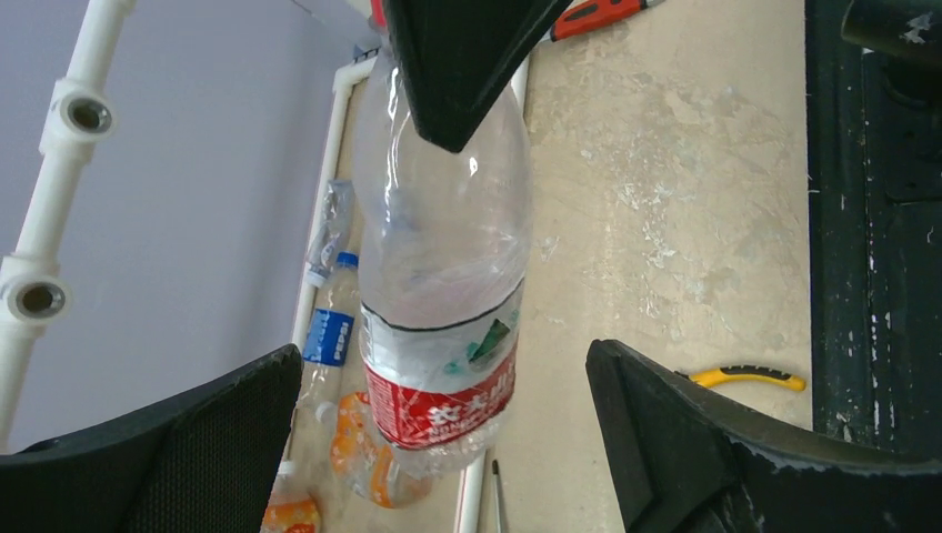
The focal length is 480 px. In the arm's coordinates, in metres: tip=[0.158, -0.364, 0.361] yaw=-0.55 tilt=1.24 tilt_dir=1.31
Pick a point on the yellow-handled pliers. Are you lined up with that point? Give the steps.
Yellow-handled pliers: pixel (743, 372)
Spot straight below the gripper: (465, 349)
Error right in the picture ≈ 0.019 m
Error up in the picture ≈ 0.013 m, ignoring height (the point only appears below the landing spot because of the viewpoint)
Picture right, in the arm's axes = (cos(yaw), sin(yaw)) = (cos(-0.55), sin(-0.55)) = (0.853, -0.523)
Picture up, in the arm's axes = (-sin(yaw), cos(yaw)) = (0.523, 0.853)
Move = error right × picture right + error up × picture up = 0.019 × (0.853, -0.523) + 0.013 × (0.523, 0.853) = (0.023, 0.001) m
Goal = tip + move = (0.158, -0.364) + (0.023, 0.001) = (0.181, -0.363) m
Distance to move = √(0.023² + 0.001²) = 0.023 m
Lined up (within 0.02 m)? 0.023 ≥ 0.02, so no
